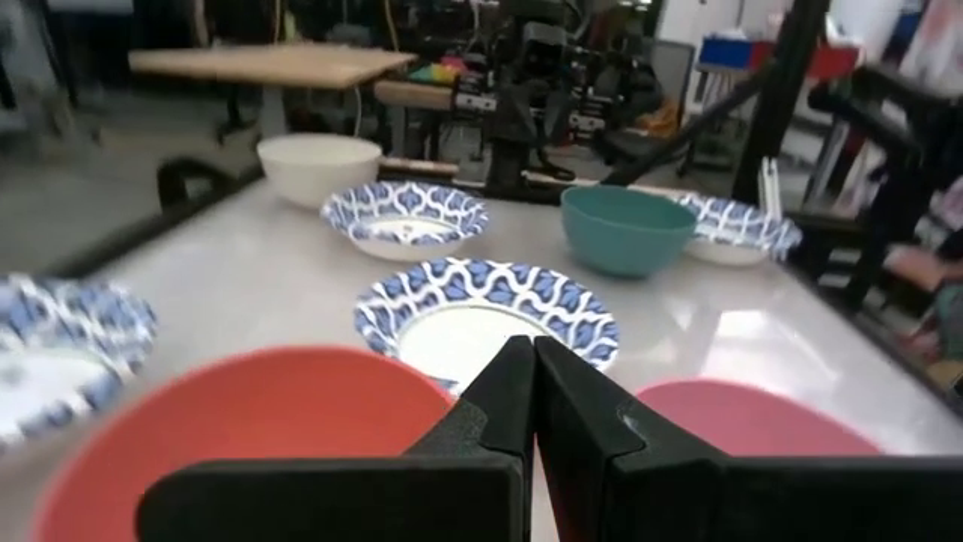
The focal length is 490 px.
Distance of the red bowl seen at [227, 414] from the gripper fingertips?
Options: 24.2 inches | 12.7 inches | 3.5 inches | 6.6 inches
6.6 inches
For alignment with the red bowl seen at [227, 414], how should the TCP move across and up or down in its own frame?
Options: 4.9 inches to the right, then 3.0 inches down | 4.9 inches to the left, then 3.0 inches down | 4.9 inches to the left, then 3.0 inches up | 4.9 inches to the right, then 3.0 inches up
4.9 inches to the left, then 3.0 inches down
